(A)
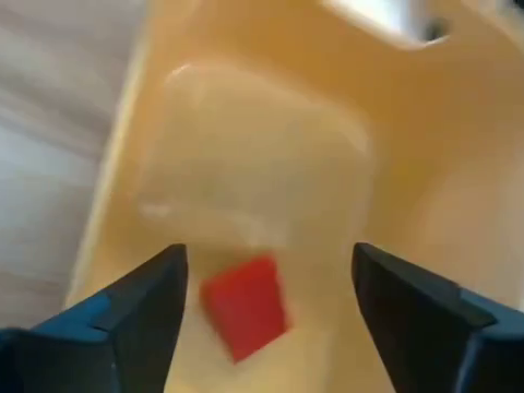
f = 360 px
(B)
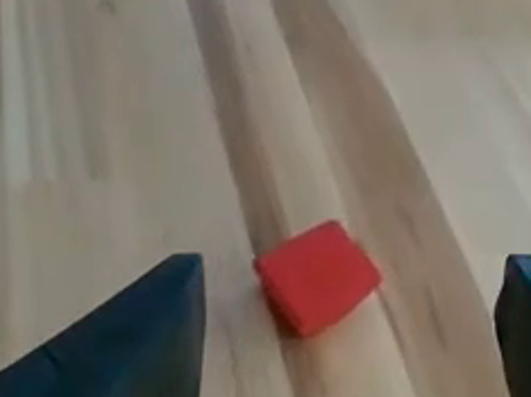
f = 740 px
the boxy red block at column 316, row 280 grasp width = 3.9 cm
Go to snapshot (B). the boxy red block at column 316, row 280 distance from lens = 25.8 cm
